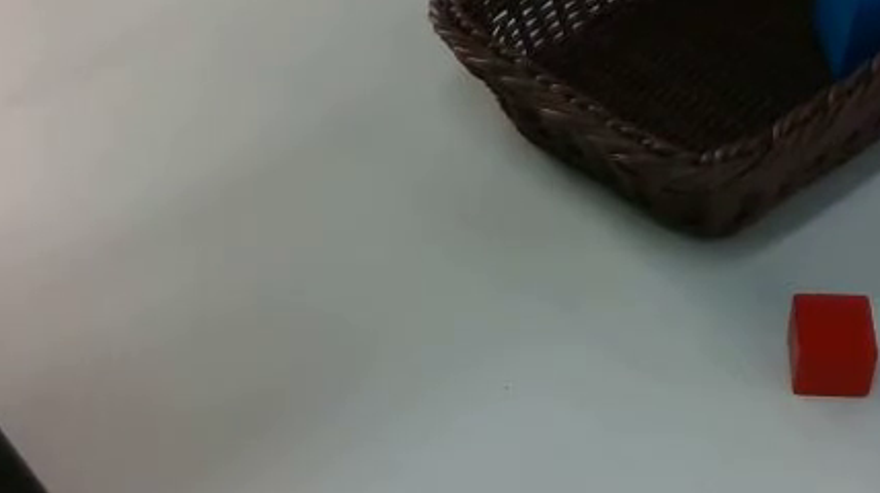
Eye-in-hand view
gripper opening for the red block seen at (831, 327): 3.1 centimetres
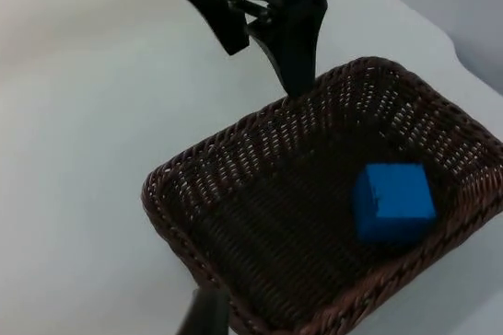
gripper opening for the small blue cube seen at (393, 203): 6.8 centimetres
